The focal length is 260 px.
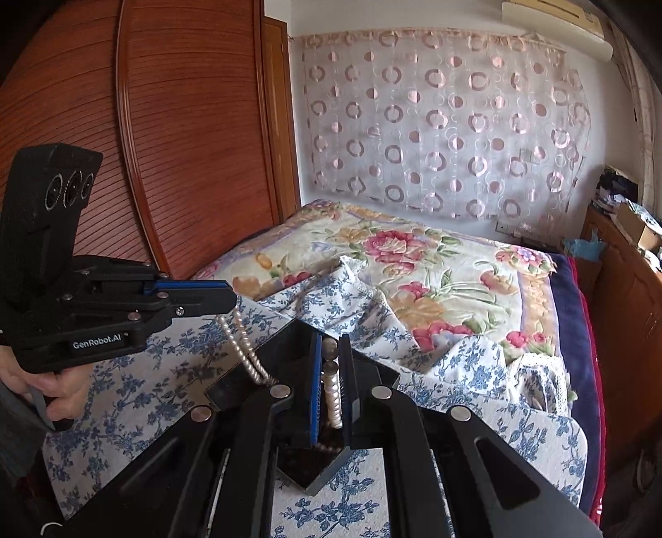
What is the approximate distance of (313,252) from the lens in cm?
103.4

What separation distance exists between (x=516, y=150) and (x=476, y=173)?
0.37 meters

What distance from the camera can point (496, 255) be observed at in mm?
947

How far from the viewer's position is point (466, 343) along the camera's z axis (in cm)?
49.0

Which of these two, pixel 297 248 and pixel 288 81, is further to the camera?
pixel 288 81

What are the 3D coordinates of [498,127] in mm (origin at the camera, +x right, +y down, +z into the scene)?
(1137, -1023, 1204)

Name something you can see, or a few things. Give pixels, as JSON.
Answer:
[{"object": "pearl necklace", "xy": [243, 351]}]

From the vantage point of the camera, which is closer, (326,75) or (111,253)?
(111,253)

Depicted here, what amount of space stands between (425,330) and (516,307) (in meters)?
0.38

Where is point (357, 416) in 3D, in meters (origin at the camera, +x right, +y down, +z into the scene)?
(0.009, 0.043, 0.071)

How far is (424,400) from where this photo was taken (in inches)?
9.05

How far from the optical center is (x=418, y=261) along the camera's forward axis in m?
0.96

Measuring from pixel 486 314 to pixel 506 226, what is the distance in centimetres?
128.7

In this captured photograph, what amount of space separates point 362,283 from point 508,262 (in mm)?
670

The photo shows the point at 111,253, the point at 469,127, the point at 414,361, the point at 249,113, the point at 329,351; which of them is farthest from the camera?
the point at 469,127

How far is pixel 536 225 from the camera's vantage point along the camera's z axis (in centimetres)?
138.0

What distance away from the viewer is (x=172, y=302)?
0.12 m

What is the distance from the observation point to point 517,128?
1128 millimetres
